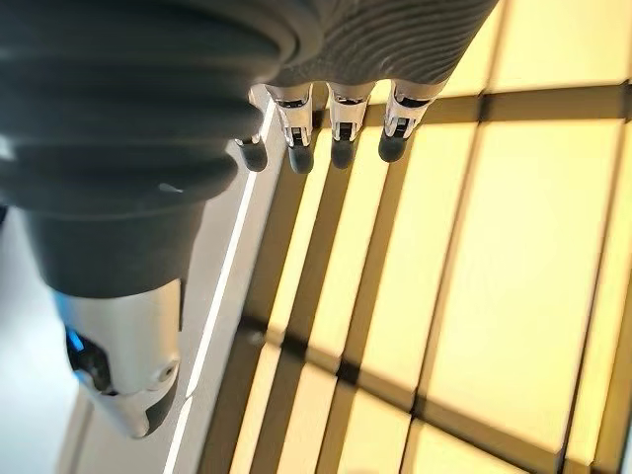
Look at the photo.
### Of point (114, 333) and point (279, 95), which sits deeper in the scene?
point (279, 95)

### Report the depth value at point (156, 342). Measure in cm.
7.9

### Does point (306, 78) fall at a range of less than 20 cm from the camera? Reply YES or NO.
YES

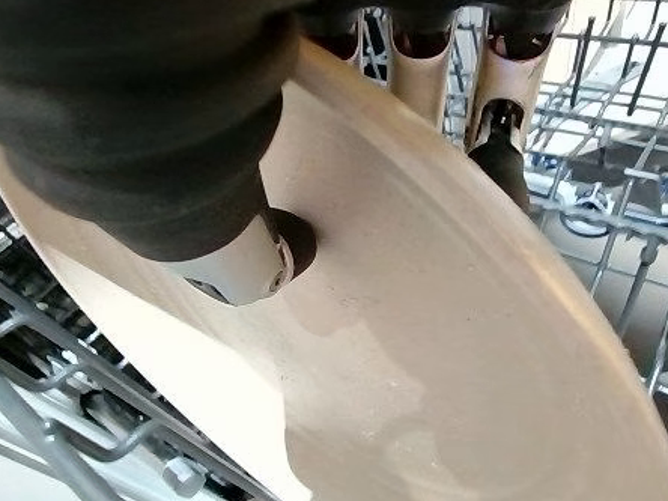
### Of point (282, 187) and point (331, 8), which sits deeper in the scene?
point (282, 187)

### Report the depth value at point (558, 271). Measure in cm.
7.9

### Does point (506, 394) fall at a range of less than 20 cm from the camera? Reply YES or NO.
YES

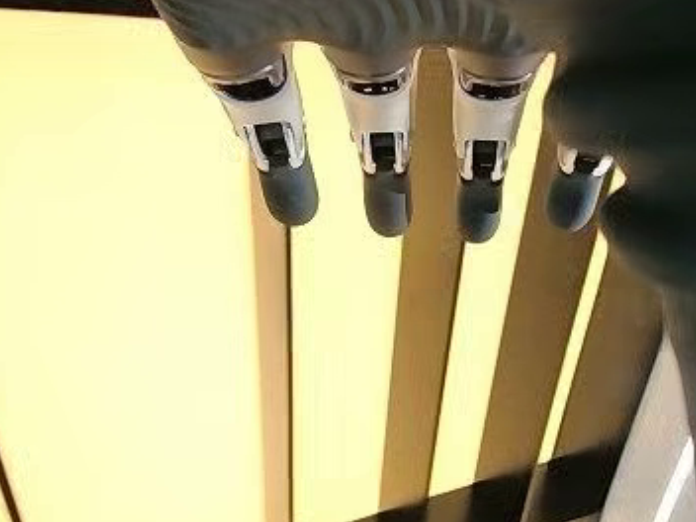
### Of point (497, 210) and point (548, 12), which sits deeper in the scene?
point (497, 210)

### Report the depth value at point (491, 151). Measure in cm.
16.4

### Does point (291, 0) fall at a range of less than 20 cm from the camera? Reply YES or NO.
YES

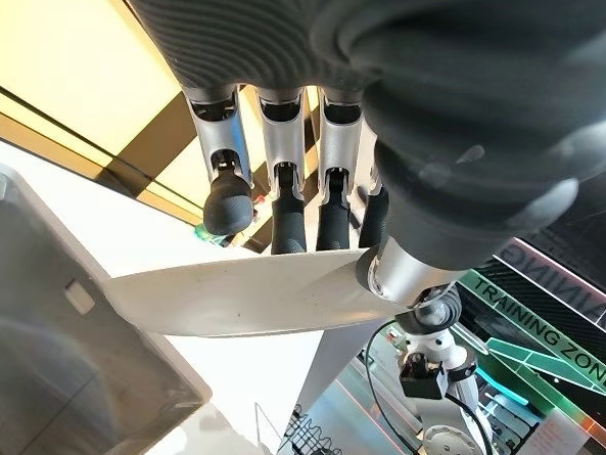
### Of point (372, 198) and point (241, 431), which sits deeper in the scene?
point (241, 431)

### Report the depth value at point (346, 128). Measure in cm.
13.2

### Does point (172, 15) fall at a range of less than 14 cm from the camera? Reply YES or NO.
YES

